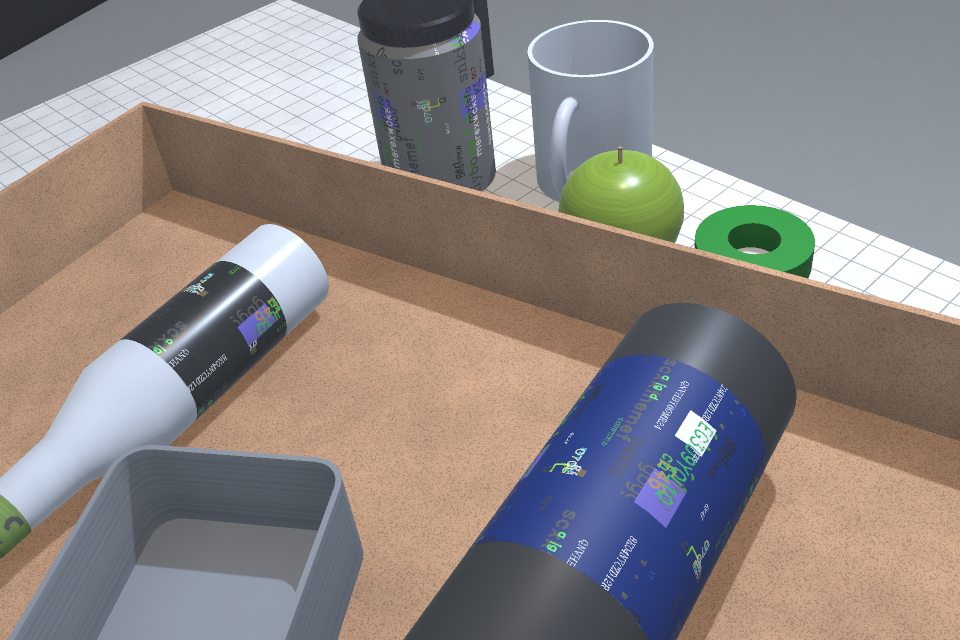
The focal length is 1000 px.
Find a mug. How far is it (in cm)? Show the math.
Pixel: (588, 99)
Edge pixels: (532, 113), (652, 104)
Span in the image = sqrt((652 - 532)**2 + (113 - 104)**2) = 120 px
Actual span ~ 8.0 cm
Depth = focal length * actual span / span in the image = 1000 * 8.0 / 120 = 66.7 cm
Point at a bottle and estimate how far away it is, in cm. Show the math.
Pixel: (166, 371)
Edge pixels: (111, 348), (180, 433)
Span in the image = sqrt((180 - 111)**2 + (433 - 348)**2) = 109 px
Actual span ~ 5.8 cm
Depth = focal length * actual span / span in the image = 1000 * 5.8 / 109 = 53.2 cm
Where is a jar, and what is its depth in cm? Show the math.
Pixel: (428, 88)
Edge pixels: (369, 101), (486, 89)
Span in the image = sqrt((486 - 369)**2 + (101 - 89)**2) = 118 px
Actual span ~ 7.8 cm
Depth = focal length * actual span / span in the image = 1000 * 7.8 / 118 = 66.1 cm
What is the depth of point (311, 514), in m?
0.485
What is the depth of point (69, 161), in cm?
67.0
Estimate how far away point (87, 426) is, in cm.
50.1
